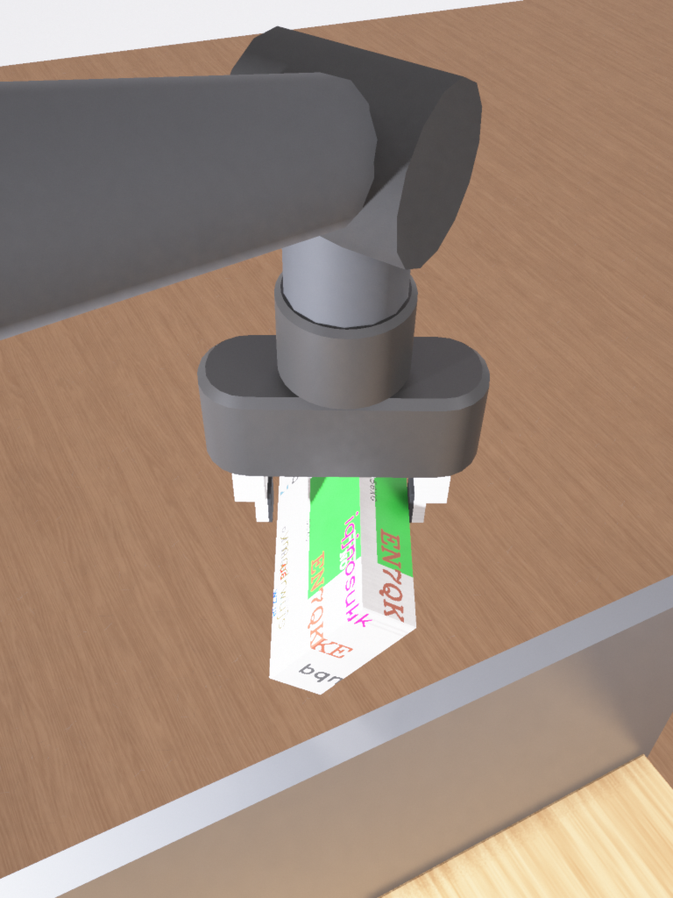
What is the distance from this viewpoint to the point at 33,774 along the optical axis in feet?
5.624

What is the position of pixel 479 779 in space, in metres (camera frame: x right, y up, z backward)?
(0.095, -0.219, -0.627)

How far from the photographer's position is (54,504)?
2.201m

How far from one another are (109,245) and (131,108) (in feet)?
0.133

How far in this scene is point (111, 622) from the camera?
1.969 metres

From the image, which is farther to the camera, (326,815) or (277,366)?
(326,815)

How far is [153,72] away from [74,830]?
3.353 m

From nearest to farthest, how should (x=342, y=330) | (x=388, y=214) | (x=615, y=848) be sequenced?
(x=388, y=214), (x=342, y=330), (x=615, y=848)

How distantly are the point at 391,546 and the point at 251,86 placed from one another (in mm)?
288

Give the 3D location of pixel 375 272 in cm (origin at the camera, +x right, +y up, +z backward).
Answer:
(1.6, 7.4, -39.8)

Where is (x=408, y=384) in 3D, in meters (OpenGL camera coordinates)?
(0.036, 0.032, -0.466)

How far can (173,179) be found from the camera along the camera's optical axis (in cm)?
24.2

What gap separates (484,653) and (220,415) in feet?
5.272

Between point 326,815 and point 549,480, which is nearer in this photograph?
point 326,815

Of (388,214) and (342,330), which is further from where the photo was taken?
(342,330)

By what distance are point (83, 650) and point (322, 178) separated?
1.754 meters

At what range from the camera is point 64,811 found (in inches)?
65.66

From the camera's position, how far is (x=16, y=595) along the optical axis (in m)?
2.005

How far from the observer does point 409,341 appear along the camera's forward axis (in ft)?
1.454

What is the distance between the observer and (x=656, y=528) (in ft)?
7.428

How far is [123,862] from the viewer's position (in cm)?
46.1

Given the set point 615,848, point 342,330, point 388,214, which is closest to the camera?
point 388,214

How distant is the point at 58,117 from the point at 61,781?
5.556 feet
